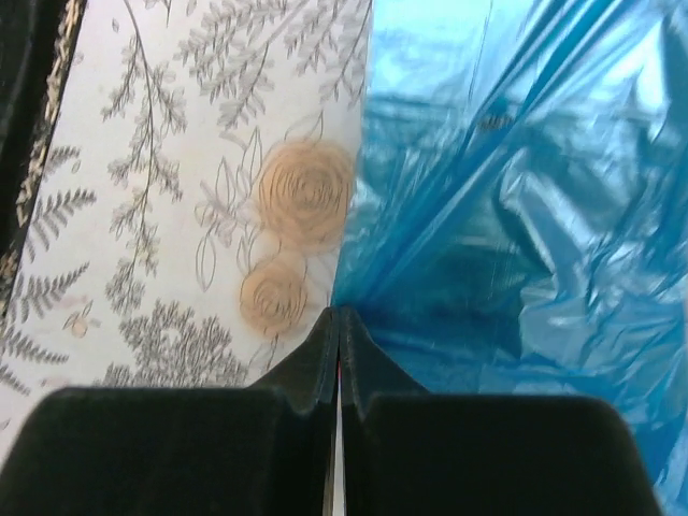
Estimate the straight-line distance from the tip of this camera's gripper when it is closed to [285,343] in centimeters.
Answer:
2.6

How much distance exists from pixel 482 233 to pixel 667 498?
0.330 feet

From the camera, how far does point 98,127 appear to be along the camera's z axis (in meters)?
0.170

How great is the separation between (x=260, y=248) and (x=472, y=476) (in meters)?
0.136

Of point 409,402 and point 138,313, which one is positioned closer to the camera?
point 409,402

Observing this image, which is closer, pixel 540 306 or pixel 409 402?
pixel 409 402

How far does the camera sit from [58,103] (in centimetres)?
17.4

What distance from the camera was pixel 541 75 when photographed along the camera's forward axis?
126 mm

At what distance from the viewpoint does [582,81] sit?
0.409ft

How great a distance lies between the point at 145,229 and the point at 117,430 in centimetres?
15.2

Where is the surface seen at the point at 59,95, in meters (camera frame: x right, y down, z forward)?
(-0.118, -0.070, 0.174)

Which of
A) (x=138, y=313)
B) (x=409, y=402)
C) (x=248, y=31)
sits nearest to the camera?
(x=409, y=402)

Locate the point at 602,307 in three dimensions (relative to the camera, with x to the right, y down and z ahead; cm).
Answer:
(8.0, 1.4, 12.9)

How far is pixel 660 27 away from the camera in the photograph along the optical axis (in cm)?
12.1

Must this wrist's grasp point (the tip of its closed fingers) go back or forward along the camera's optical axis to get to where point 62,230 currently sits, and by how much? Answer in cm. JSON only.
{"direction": "forward", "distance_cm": 2.8}

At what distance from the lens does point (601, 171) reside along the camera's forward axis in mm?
126

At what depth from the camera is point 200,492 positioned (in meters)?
0.029

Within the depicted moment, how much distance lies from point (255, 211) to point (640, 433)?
147 mm

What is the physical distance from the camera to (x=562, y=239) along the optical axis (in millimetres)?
129

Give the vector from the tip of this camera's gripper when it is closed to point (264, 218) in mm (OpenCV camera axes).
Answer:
(-28, -35, 8)

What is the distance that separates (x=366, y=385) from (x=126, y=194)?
137 millimetres

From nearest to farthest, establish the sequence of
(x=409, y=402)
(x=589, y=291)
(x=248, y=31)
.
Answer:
(x=409, y=402), (x=589, y=291), (x=248, y=31)

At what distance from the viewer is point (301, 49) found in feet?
0.487

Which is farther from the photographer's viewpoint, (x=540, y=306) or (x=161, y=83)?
(x=161, y=83)

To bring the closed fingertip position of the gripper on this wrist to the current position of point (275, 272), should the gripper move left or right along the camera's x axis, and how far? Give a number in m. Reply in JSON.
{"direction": "left", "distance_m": 0.024}

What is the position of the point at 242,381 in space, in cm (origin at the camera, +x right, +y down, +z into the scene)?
(-4.0, 4.6, 16.5)

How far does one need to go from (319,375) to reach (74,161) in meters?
0.152
